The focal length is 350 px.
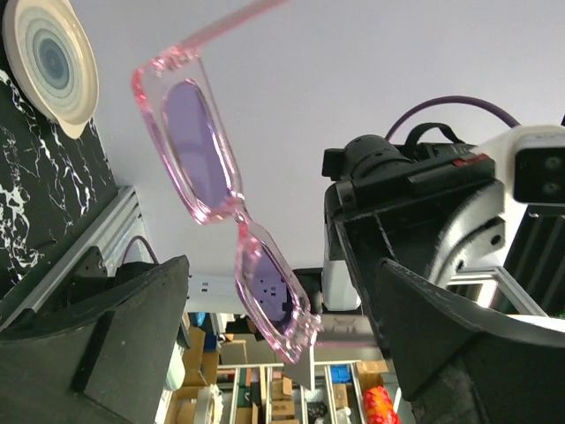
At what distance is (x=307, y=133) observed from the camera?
2.418 ft

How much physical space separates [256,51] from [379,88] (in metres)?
0.254

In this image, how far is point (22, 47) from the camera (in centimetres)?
44.6

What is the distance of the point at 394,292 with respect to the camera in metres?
0.116

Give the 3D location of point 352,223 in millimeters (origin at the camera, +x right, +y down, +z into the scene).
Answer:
(41, 5, 206)

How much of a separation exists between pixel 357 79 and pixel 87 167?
1.749 ft

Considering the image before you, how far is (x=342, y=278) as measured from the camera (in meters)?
0.461

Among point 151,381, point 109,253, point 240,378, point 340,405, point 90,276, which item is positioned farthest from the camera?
point 240,378

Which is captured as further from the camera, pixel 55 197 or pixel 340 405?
pixel 340 405

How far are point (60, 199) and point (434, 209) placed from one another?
0.544 meters

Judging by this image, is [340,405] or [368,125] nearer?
[368,125]

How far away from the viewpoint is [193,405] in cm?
264.2

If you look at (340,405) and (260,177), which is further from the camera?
(340,405)

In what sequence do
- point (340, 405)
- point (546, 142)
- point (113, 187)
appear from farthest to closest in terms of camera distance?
point (340, 405) > point (113, 187) > point (546, 142)

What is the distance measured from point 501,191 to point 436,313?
15.3 cm

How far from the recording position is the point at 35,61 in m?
0.473

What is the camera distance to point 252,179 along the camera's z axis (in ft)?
2.589

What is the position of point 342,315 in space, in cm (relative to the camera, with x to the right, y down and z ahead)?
(9.0, 15.3, 52.2)

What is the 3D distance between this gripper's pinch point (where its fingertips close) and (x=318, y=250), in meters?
0.769

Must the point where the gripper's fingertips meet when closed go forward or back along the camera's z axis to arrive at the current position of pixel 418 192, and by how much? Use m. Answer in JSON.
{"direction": "forward", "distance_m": 0.057}

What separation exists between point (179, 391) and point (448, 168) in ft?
9.841

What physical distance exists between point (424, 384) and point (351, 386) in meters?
4.333

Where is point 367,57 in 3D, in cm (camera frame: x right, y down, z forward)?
(16.1, -30.3, 65.8)

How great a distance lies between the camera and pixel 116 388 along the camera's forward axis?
0.272 feet

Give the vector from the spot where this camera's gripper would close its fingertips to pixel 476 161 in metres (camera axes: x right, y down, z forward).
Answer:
(0.118, -0.052, 0.057)

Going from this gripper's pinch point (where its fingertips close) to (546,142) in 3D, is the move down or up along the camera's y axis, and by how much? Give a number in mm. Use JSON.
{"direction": "up", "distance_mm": 64}

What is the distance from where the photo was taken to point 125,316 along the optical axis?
0.284ft
